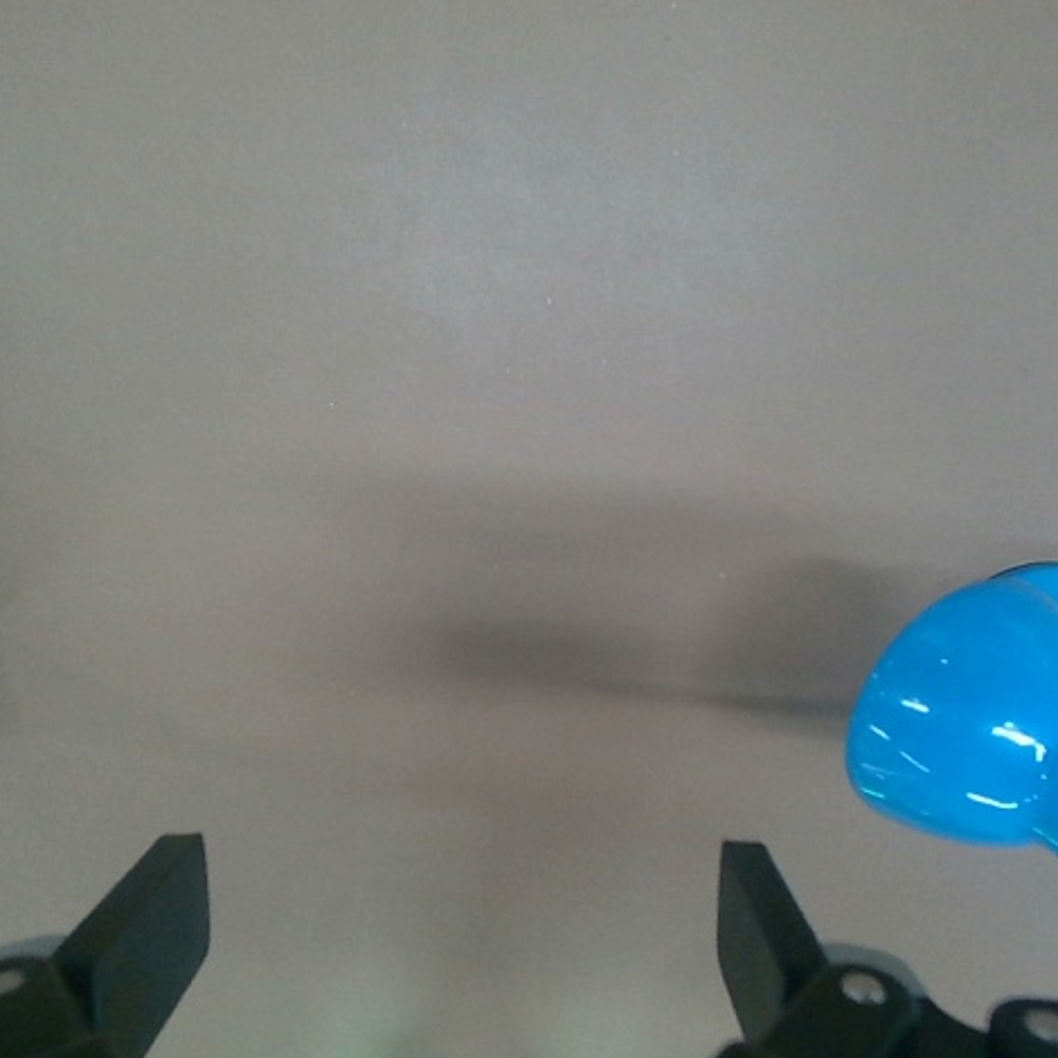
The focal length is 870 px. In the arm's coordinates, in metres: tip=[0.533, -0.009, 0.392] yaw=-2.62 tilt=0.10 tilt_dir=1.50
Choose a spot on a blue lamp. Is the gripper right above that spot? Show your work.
Blue lamp: at (998, 714)
Where the gripper would land: (541, 513)
Error right in the picture ≈ 0.176 m
Error up in the picture ≈ -0.037 m
Picture right, in the arm's axes = (cos(yaw), sin(yaw)) = (cos(-2.62), sin(-2.62)) = (-0.867, -0.498)
Picture up, in the arm's axes = (-sin(yaw), cos(yaw)) = (0.498, -0.867)
Move = error right × picture right + error up × picture up = 0.176 × (-0.867, -0.498) + (-0.037) × (0.498, -0.867) = (-0.171, -0.056) m
New position = tip + move = (0.533, -0.009) + (-0.171, -0.056) = (0.362, -0.065) m
Length of the move = √((-0.171)² + (-0.056)²) = 0.180 m
Lined up (within 0.02 m)? 0.180 ≥ 0.02, so no
